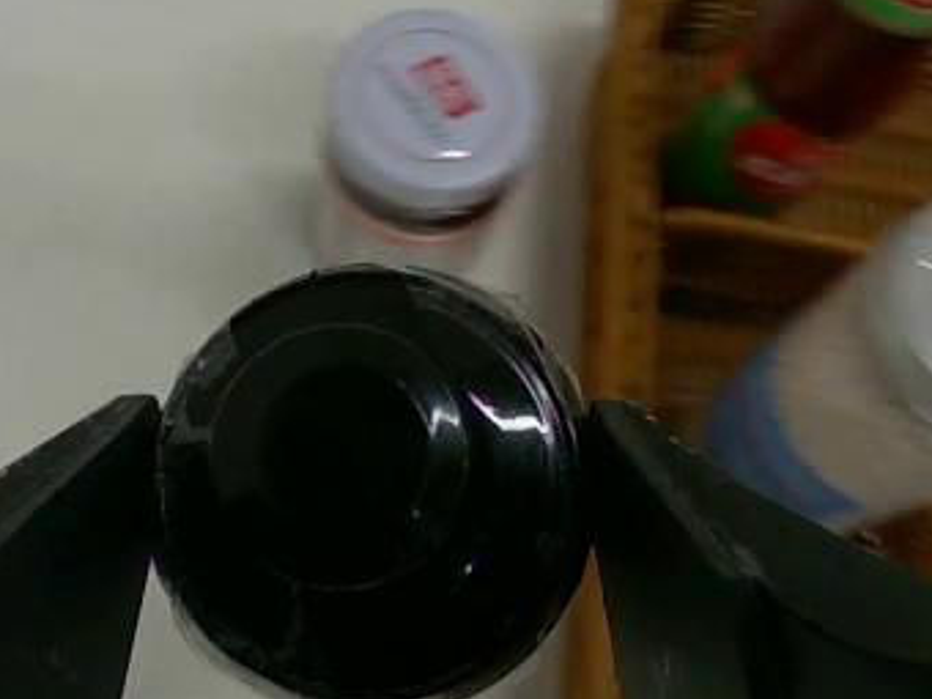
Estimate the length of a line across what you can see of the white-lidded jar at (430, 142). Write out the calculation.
Real size ≈ 5.8 cm
Edges: (327, 132), (532, 152)
Size in pixels = √((532 − 327)² + (152 − 132)²) = 206 px
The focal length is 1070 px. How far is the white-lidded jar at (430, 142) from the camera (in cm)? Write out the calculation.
Depth = focal length × real size ÷ size in pixels = 1070 × 5.8 ÷ 206 = 30.1 cm
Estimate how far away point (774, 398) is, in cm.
28.1
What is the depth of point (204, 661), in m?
0.33
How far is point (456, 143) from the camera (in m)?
0.30
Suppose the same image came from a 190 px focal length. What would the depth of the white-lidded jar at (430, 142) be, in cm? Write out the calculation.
Depth = focal length × real size ÷ size in pixels = 190 × 5.8 ÷ 206 = 5.3 cm
